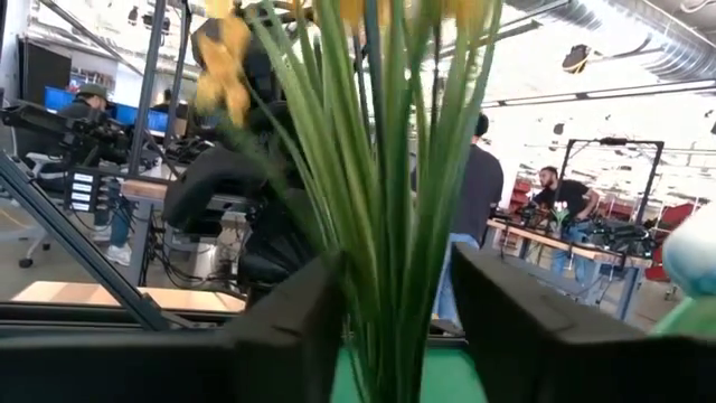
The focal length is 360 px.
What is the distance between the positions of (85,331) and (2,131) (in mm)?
2171

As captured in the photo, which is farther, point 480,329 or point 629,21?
point 629,21

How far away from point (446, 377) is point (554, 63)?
353.3 centimetres

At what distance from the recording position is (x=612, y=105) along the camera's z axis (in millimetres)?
3275

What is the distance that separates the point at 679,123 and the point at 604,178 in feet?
2.262

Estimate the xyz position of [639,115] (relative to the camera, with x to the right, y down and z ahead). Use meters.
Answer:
(2.495, -0.772, 3.171)

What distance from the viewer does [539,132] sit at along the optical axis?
3582mm

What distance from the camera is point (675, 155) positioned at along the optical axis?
3045 millimetres

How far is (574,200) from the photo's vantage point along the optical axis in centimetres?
318.2

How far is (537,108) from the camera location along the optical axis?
3.580 meters

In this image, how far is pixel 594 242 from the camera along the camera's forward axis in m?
2.801

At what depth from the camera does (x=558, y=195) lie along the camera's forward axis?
3.253 m

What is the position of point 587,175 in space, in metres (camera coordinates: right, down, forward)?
(2.167, -0.262, 3.380)

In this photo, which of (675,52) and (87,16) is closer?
(675,52)

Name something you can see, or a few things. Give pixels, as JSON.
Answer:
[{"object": "bunched yellow-flower stems", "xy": [391, 269]}]

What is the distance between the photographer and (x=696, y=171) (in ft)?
9.732

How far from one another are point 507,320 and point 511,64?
3905mm

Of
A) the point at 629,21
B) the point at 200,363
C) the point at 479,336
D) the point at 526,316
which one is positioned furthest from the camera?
the point at 629,21
